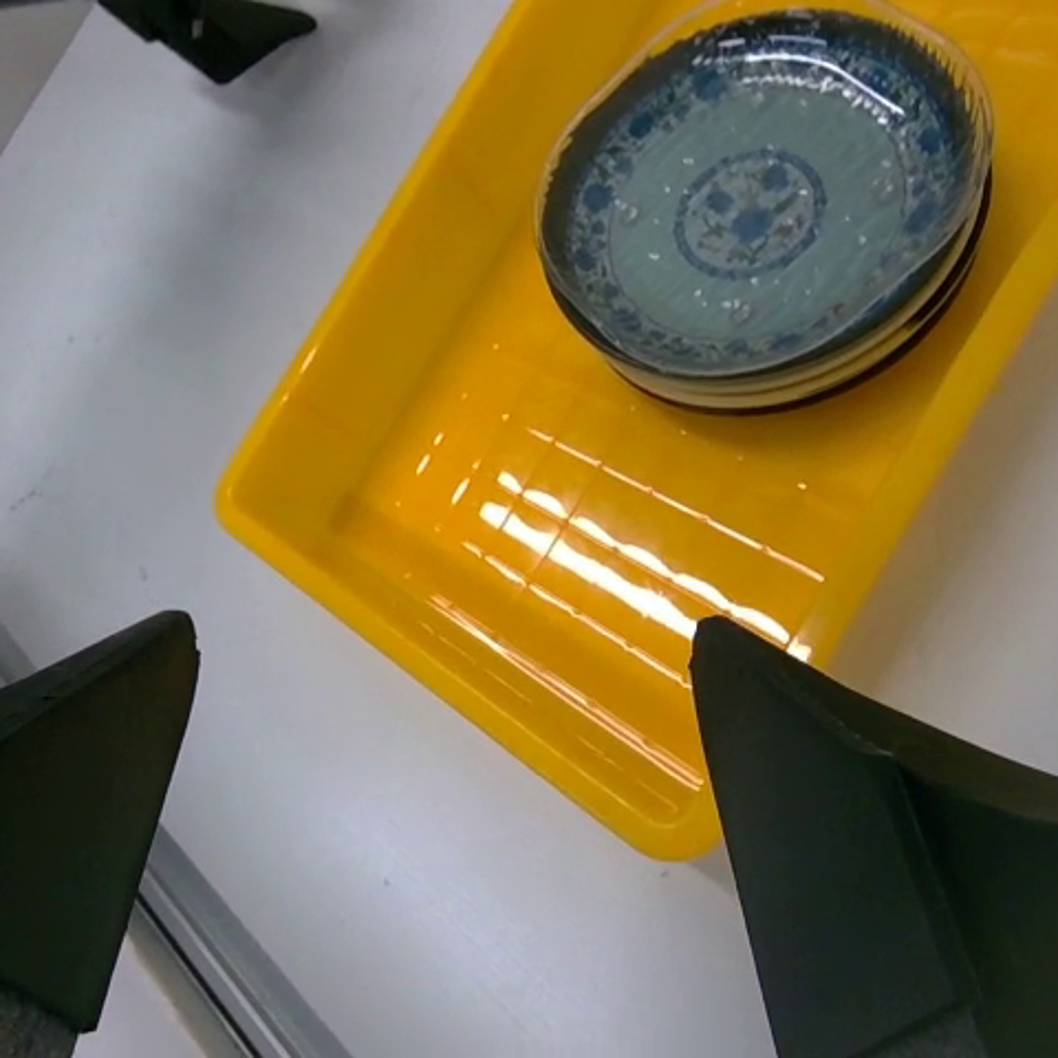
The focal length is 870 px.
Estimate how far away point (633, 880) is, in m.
0.309
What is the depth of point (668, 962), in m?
0.296
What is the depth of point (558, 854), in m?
0.323
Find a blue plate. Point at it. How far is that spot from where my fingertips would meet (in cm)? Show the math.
Where the fingertips would meet: pixel (439, 634), depth ≈ 14.9 cm
Blue plate: pixel (770, 186), depth ≈ 31.8 cm
Ahead = object depth − fingertip depth = 31.8 − 14.9 = 16.9 cm
Right of the fingertips ≈ 11.5 cm
Down from the fingertips ≈ -14.3 cm
Distance = √(ahead² + right² + down²) = √(16.9² + 11.5² + (-14.3)²) = 24.9 cm
